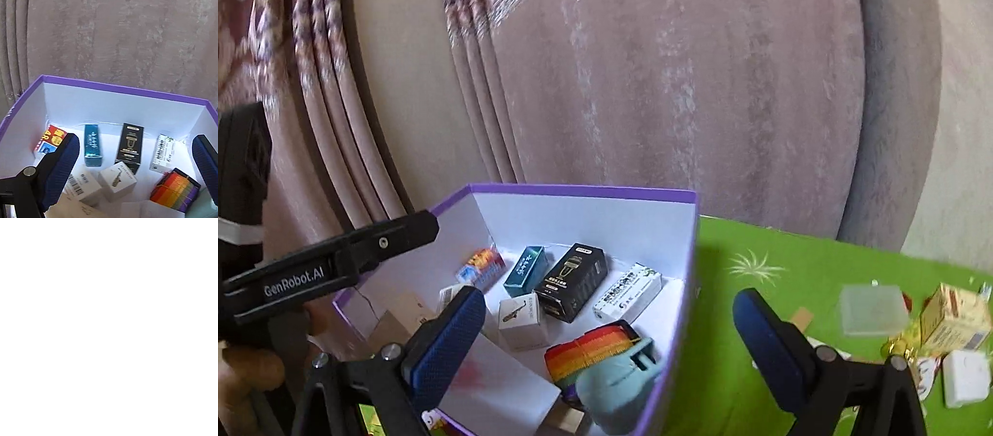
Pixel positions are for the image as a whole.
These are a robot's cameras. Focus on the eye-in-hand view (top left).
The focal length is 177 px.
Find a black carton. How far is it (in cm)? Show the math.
Location: (130, 147)
Edge pixels: (118, 145), (141, 150)
Size in pixels = √((141 − 118)² + (150 − 145)²) = 24 px
Physical size ≈ 3.7 cm
Distance from the camera = focal length × physical size / size in pixels = 177 × 3.7 / 24 = 27.3 cm
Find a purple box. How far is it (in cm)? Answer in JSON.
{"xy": [109, 86], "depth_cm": 27.6}
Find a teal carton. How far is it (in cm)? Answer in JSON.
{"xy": [93, 144], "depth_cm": 26.7}
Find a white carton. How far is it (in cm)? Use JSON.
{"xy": [162, 151], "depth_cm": 29.5}
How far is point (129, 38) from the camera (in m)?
0.585
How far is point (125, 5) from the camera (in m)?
0.529
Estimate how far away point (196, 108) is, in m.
0.305
